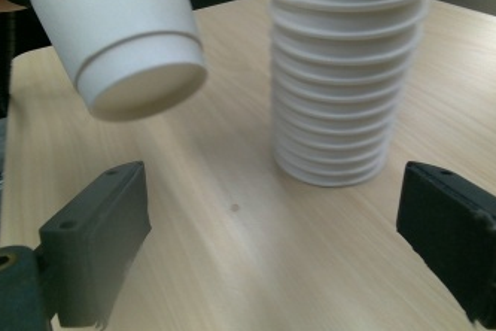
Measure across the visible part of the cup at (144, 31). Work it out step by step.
True size ≈ 6.1 cm
Opposite edges: (58, 55), (193, 18)
Size in pixels = sqrt((193 - 58)^2 + (55 - 18)^2) = 140 px
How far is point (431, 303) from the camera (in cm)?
16.7
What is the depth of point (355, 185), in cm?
23.0
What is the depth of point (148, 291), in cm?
18.4
